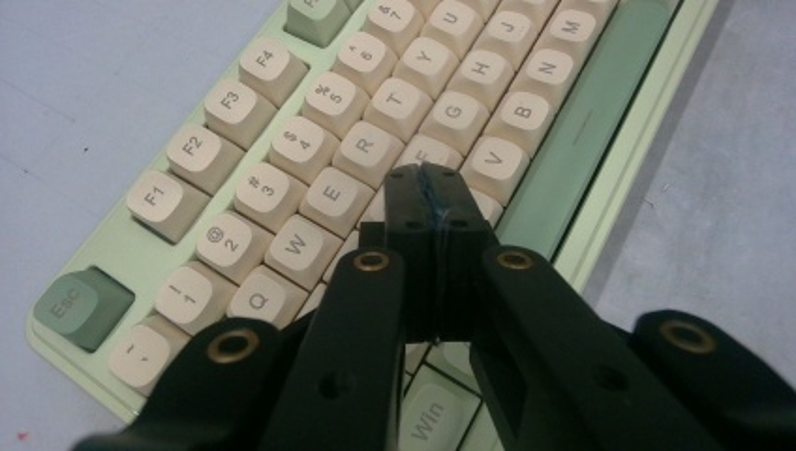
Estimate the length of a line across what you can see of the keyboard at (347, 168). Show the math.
True span: about 20.7 cm
Endpoints: (82, 247), (684, 70)
Span in pixels = sqrt((684 - 82)^2 + (247 - 70)^2) = 627 px
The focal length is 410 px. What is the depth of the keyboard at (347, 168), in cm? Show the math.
Depth = focal length * true span / span in pixels = 410 * 20.7 / 627 = 13.5 cm
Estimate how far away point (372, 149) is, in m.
0.128
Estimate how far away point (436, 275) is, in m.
0.086
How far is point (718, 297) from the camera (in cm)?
12.8
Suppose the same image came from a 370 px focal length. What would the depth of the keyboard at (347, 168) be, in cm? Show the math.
Depth = focal length * true span / span in pixels = 370 * 20.7 / 627 = 12.2 cm
